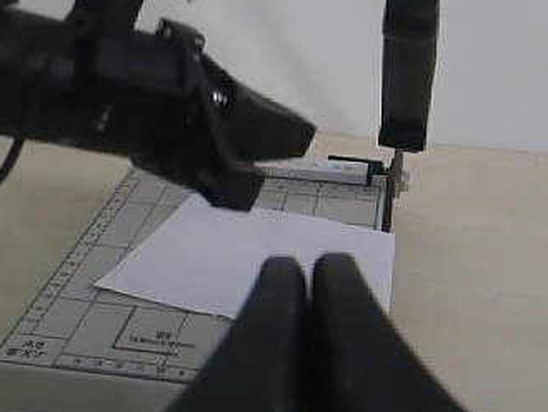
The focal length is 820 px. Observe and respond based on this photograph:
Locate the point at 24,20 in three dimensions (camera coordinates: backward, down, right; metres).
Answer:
(-0.338, -0.076, -0.103)

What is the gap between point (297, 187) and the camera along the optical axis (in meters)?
0.555

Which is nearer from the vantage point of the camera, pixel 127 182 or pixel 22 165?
pixel 127 182

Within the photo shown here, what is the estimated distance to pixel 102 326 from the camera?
43.0 centimetres

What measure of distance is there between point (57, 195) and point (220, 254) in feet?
0.630

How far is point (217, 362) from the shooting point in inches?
3.54

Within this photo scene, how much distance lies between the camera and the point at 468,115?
68.2cm

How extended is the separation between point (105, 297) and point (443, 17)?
0.357 m

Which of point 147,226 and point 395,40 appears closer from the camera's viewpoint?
point 395,40

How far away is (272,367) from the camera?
0.088m

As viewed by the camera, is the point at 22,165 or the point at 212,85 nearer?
the point at 212,85

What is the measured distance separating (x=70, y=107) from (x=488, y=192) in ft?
1.231

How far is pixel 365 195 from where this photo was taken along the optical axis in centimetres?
54.6

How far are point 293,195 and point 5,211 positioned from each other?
21.2 centimetres

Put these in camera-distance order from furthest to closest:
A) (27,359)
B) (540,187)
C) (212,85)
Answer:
(540,187) → (27,359) → (212,85)

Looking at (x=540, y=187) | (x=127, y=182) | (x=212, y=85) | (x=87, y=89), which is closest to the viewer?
(x=87, y=89)

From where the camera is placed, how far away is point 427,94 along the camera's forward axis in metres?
0.312

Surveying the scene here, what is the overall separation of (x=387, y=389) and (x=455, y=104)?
621 millimetres

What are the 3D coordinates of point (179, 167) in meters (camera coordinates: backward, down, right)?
(-0.372, -0.017, -0.043)

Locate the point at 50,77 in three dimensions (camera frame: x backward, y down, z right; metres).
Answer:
(-0.337, -0.053, -0.091)

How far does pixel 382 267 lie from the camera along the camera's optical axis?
1.550ft

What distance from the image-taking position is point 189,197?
0.545 m

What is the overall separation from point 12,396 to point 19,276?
0.133 metres
